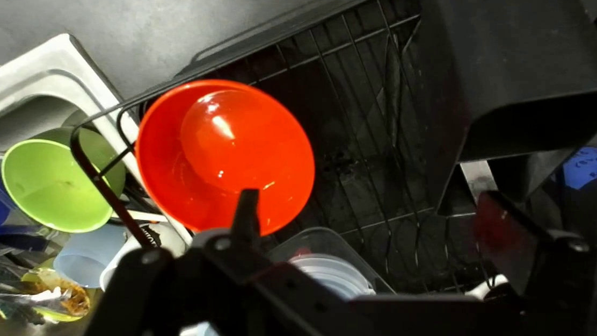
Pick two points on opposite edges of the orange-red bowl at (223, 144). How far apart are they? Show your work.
Physical span ≈ 13.9 cm
Edges: (135, 152), (313, 161)
Apparent span = sqrt((313 - 135)^2 + (161 - 152)^2) = 178 px
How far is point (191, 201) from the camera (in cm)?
34.2
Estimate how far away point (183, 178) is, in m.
0.35
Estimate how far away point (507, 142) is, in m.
0.21
